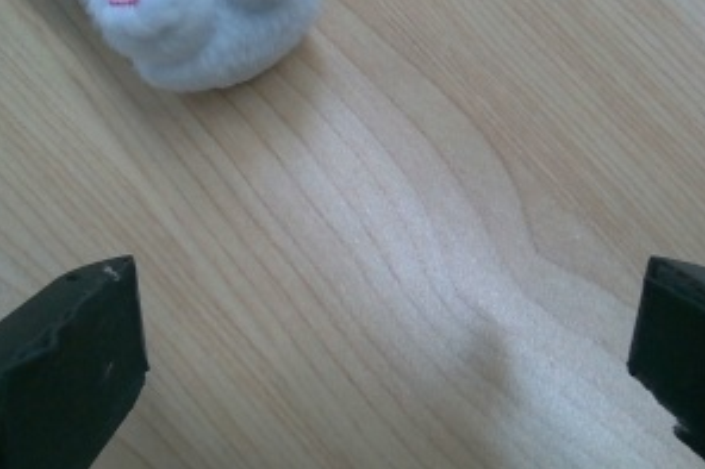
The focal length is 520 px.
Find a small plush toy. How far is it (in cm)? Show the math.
Pixel: (206, 20)
Edge pixels: (98, 26), (308, 26)
Size in pixels = 308 - 98 = 210 px
Real size: about 4.9 cm
Depth = focal length * real size / size in pixels = 520 * 4.9 / 210 = 12.1 cm
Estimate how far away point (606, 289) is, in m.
0.14
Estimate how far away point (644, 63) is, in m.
0.15
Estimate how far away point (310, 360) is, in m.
0.13
